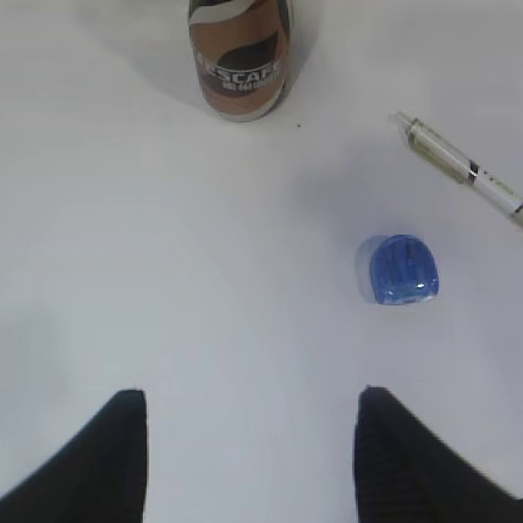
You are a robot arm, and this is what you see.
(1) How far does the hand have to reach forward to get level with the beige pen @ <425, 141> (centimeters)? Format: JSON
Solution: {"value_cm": 28.1}
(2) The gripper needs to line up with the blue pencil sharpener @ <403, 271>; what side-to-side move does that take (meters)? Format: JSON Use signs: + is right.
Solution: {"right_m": 0.092}
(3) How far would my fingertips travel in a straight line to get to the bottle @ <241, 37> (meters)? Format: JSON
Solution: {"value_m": 0.238}
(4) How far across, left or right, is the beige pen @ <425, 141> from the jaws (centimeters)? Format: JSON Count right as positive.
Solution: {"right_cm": 11.1}
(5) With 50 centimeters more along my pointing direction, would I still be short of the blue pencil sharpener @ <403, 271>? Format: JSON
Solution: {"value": false}
